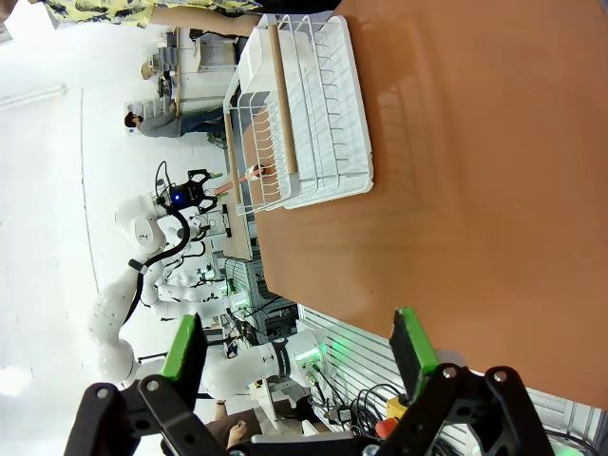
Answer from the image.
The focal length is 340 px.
true distance point (11,259) to point (436,251)	398.3 cm
the table located at (456,190) distance to camera	38.6 cm
more remote of point (142,218) and point (280,307)	Point (280,307)
depth to point (295,369)	102.3 cm
